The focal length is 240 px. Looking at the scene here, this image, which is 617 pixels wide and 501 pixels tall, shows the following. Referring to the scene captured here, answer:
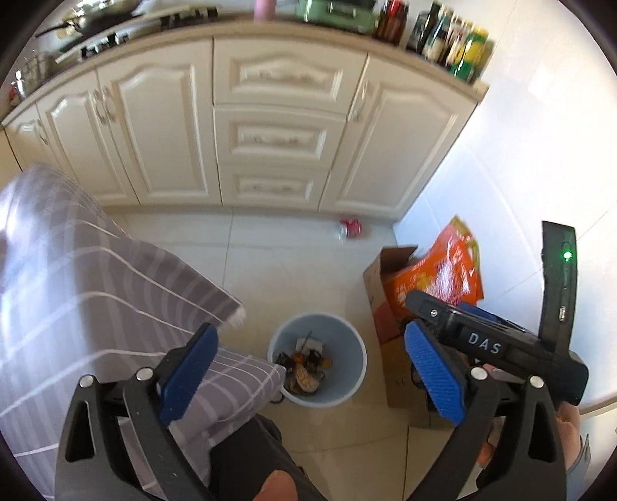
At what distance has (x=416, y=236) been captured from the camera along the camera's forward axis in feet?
3.156

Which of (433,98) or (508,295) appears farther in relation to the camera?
(433,98)

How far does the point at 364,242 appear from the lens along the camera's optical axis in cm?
108.6

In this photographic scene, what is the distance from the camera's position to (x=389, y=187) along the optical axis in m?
0.903

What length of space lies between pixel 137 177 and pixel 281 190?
60.9cm

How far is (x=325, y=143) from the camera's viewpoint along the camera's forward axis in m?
0.715

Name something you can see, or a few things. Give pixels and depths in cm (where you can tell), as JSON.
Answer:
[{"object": "kitchen floor", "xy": [292, 246], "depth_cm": 99.6}, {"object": "pale blue bin", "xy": [349, 370], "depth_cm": 61.1}, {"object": "cream cabinets", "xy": [277, 135], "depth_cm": 67.2}, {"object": "grey checked cloth", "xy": [95, 293]}]

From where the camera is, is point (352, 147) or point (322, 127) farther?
point (352, 147)

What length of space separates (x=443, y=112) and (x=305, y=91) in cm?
44.8

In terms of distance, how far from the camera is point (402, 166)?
0.800 metres

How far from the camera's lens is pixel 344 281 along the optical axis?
0.964 m

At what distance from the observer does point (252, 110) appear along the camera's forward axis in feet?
1.923

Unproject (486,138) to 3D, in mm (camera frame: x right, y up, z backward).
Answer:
(559, 378, -527)

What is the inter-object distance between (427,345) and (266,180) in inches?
33.41

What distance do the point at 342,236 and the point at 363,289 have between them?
0.877 ft

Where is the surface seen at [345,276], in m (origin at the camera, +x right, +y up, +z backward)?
(0.146, -0.079, -0.976)

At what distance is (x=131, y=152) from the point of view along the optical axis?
619 millimetres

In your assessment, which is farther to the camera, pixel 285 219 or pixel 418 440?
pixel 285 219
